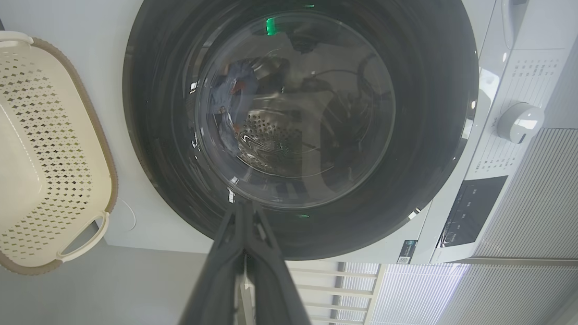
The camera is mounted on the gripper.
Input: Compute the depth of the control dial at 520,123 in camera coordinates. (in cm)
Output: Roughly 31.1 centimeters
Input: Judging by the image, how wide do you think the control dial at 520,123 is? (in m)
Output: Roughly 0.048 meters
